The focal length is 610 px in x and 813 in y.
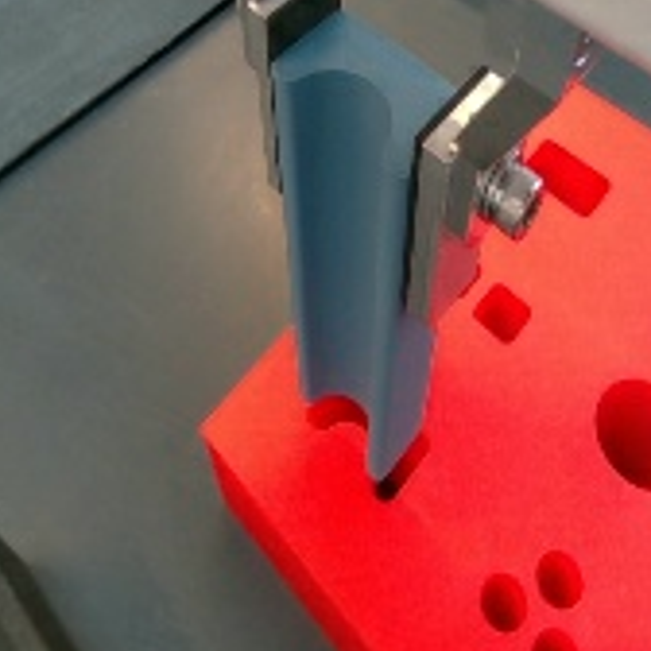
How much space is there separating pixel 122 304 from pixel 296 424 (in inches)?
5.38

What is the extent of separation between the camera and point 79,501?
0.268 m

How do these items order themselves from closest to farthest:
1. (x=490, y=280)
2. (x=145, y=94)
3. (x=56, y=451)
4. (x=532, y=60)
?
(x=532, y=60)
(x=490, y=280)
(x=56, y=451)
(x=145, y=94)

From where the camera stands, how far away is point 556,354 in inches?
9.21

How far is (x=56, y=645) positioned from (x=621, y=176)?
0.274m

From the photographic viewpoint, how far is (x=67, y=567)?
255mm

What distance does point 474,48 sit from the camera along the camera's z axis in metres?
0.400

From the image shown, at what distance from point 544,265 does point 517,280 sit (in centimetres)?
1.4

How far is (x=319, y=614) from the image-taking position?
0.225 m

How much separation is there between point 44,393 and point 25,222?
0.304ft

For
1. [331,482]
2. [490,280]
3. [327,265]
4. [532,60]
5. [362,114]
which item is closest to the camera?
[532,60]

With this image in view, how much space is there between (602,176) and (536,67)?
206 mm

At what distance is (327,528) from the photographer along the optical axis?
0.207 meters

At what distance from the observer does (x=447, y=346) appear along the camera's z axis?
9.37 inches

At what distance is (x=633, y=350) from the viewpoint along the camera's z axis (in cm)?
23.4

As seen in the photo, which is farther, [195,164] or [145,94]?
[145,94]

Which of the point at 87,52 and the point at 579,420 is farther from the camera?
the point at 87,52

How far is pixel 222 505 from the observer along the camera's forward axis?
10.44 inches

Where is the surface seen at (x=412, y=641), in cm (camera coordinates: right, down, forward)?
(2.8, 7.5, 18.9)

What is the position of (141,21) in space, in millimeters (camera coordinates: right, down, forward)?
(-121, -150, 401)

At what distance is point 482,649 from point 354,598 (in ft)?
0.137

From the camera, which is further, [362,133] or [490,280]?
[490,280]

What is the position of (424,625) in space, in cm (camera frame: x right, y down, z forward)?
(3.2, 7.2, 19.1)
